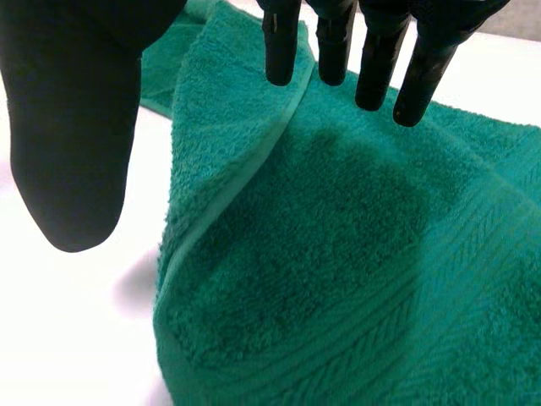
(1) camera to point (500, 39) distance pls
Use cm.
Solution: 59.4 cm
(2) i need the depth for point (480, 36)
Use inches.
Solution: 23.6 in
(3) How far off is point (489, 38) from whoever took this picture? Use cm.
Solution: 59.5 cm
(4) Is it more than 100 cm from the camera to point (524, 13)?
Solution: No
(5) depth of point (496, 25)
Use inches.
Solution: 24.2 in
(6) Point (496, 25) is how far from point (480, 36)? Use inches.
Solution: 1.9 in
